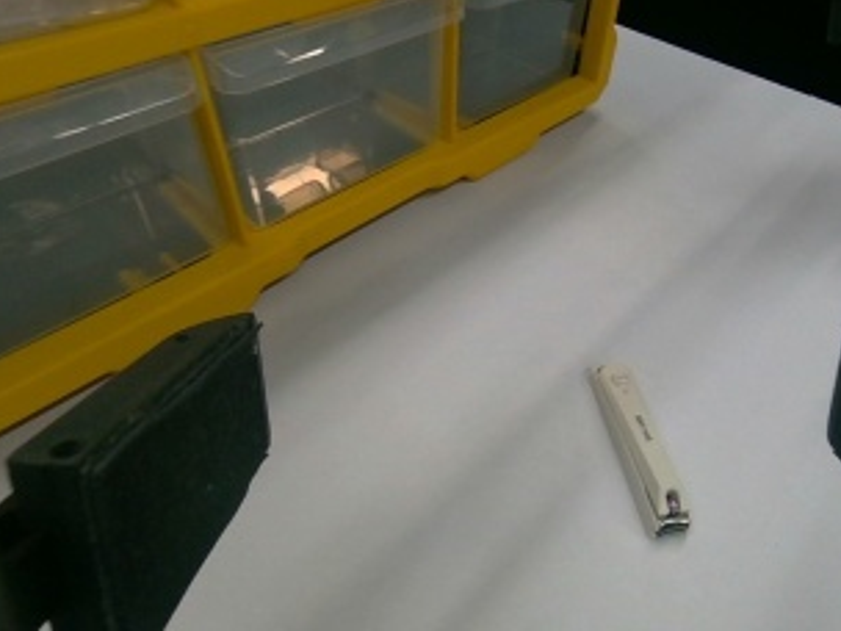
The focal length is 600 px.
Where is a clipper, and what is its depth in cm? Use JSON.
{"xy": [662, 499], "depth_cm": 19.3}
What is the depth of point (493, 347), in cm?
25.2
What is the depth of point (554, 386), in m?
0.240
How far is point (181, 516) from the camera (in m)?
0.069
